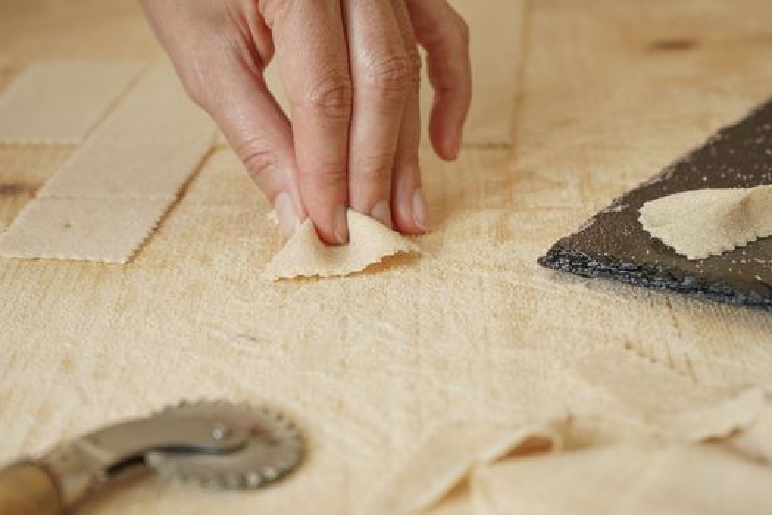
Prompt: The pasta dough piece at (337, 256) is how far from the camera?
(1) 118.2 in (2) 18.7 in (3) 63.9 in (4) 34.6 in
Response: 2

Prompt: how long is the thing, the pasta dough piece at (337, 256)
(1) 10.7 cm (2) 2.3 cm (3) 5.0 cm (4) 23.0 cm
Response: 3

